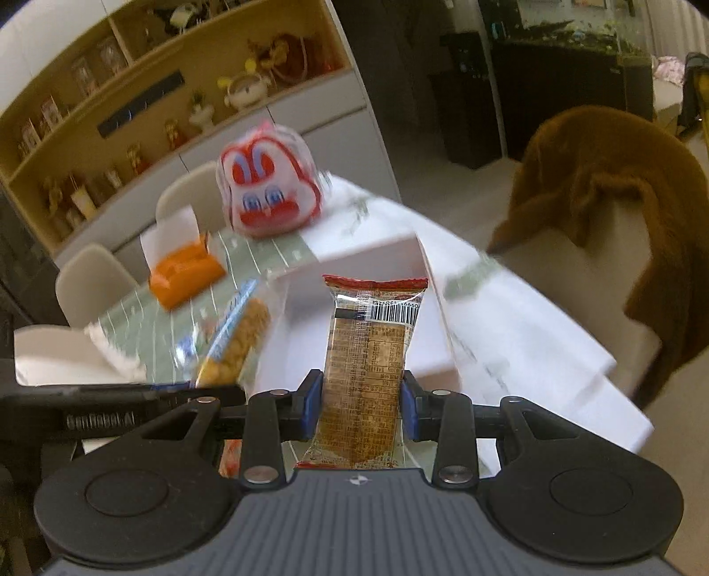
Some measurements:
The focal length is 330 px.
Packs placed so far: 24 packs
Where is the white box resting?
It's on a table with a green and white covering, in a home-like room.
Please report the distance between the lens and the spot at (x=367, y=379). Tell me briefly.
It's about 12.6cm away.
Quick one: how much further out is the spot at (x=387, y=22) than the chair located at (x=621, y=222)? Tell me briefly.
173.7cm, approximately.
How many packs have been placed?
24 packs have been placed so far.
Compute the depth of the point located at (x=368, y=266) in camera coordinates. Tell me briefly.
42.8cm from the camera.
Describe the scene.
A black gripper holds a clear-wrapped snack pack with a red top edge in front of an open white box on a table. Around it are other packages, a bag with a cartoon face and several pale chairs, one draped with something brown and fuzzy. Behind the table are wooden shelves filled with ornaments and jars.
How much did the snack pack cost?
Can't tell from the photo.
